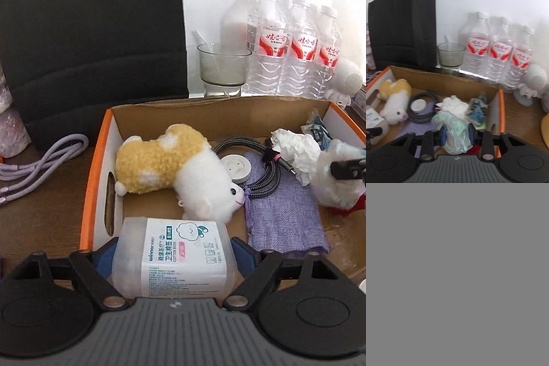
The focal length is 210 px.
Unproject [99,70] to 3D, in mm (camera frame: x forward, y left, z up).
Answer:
(216, 100, 137)

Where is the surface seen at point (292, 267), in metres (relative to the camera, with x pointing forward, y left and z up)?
(0.083, -0.051, -0.039)

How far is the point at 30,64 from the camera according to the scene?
18.5cm

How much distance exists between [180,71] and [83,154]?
0.582 ft

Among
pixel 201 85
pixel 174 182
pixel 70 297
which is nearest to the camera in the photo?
pixel 70 297

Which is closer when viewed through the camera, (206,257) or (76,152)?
(206,257)

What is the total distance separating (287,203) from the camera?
0.690 feet

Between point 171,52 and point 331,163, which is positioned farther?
point 171,52

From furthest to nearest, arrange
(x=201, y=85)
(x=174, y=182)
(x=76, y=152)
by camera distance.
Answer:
(x=201, y=85) > (x=76, y=152) > (x=174, y=182)

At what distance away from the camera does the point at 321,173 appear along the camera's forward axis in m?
0.181

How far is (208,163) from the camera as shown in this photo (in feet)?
0.641

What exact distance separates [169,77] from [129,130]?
0.271ft

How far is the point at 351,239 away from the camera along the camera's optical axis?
0.181 meters

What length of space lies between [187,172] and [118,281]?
0.114 meters

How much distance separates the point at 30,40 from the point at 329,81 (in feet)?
1.634

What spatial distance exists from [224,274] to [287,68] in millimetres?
339

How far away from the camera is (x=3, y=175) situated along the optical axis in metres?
0.259

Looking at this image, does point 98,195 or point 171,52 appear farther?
point 171,52

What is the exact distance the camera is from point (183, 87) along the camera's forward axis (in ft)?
0.809

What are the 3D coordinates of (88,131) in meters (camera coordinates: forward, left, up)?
(0.278, 0.136, 0.076)

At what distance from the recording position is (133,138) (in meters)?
0.216

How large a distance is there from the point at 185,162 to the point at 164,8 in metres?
0.170

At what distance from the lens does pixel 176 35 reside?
0.192 metres
